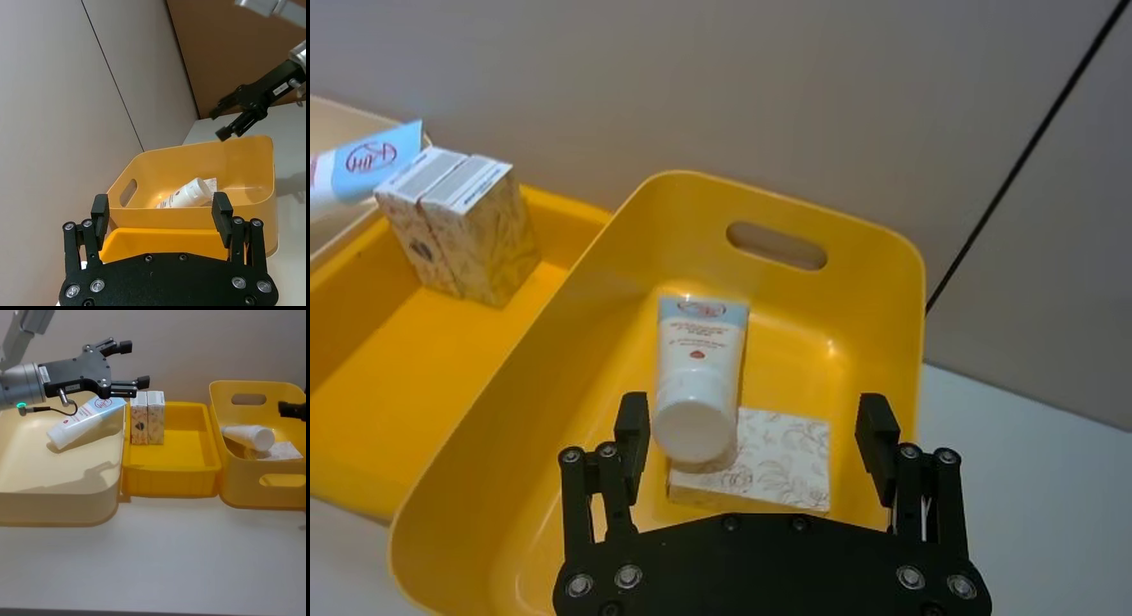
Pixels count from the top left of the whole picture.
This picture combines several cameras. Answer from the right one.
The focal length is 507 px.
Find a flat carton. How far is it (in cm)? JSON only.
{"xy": [759, 459], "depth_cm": 31.9}
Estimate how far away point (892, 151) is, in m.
0.314
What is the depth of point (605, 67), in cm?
33.8
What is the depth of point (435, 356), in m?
0.377
